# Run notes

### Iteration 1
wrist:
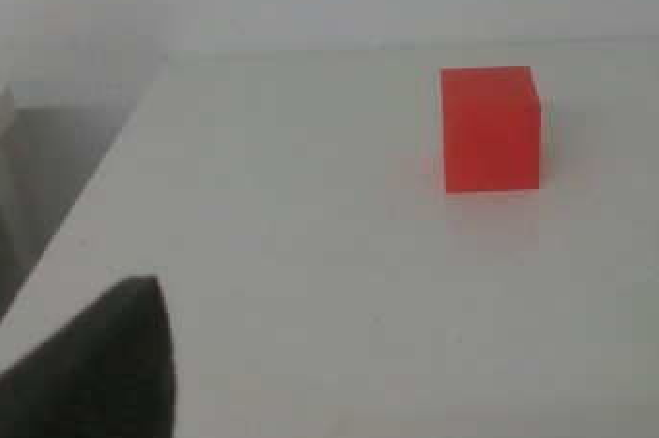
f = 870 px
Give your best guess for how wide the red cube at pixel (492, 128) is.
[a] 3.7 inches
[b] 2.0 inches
b

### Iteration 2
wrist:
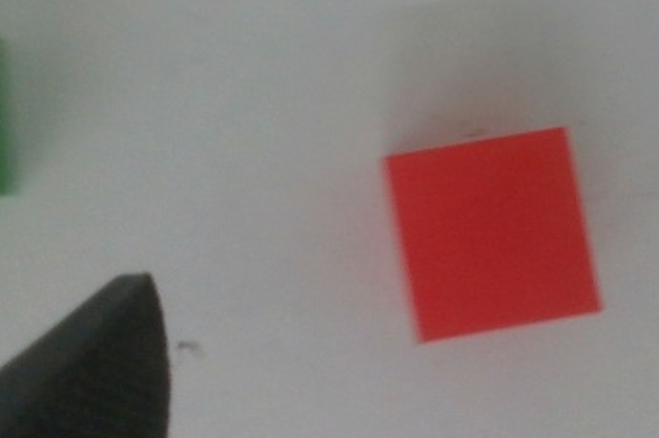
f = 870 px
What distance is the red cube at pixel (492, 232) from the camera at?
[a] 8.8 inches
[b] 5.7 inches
a
